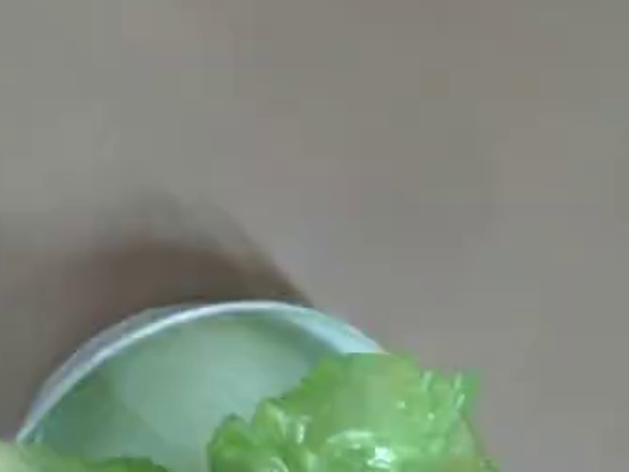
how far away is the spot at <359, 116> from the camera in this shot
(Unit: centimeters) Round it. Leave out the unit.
22
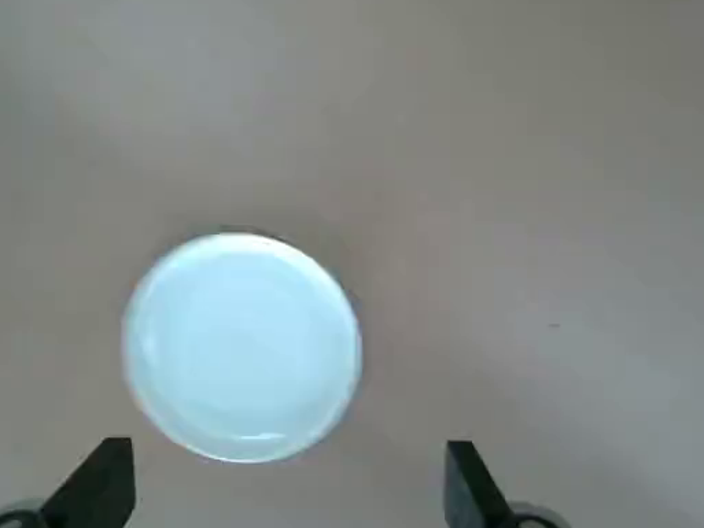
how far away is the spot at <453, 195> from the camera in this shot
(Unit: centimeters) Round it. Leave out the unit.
43
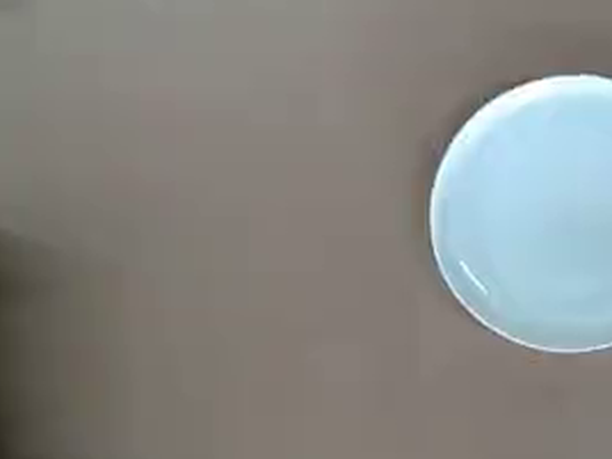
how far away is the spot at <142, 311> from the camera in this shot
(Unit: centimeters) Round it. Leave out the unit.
65
